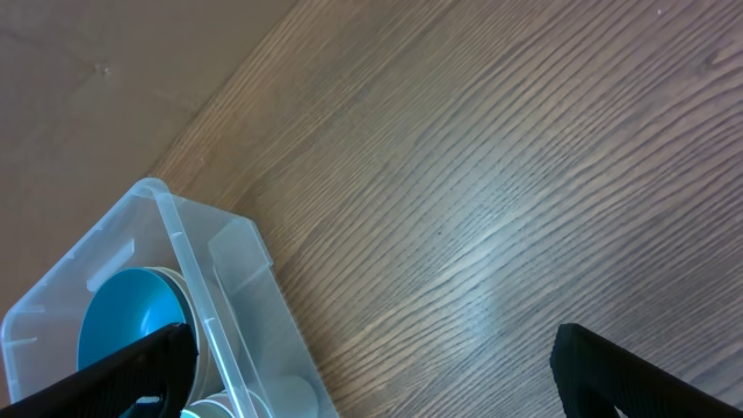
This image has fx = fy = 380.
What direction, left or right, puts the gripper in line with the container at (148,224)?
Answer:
left
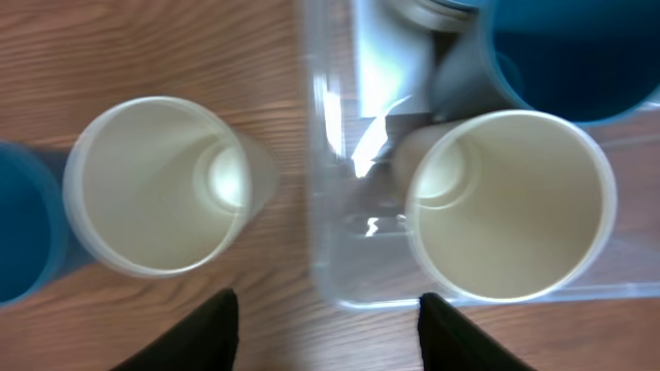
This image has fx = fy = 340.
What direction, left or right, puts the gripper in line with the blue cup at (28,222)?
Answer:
left
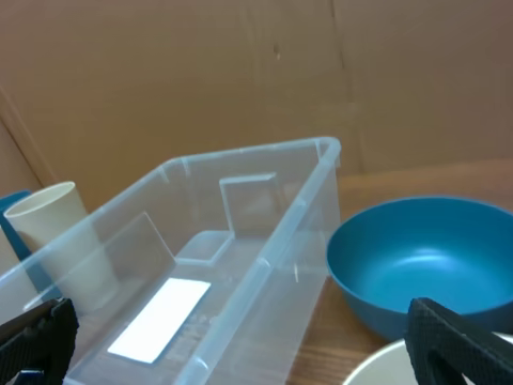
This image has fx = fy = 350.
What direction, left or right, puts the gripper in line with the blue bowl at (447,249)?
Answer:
right
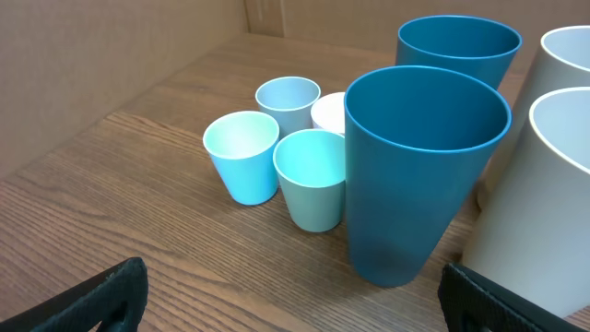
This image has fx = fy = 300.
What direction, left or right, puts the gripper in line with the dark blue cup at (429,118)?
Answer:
right
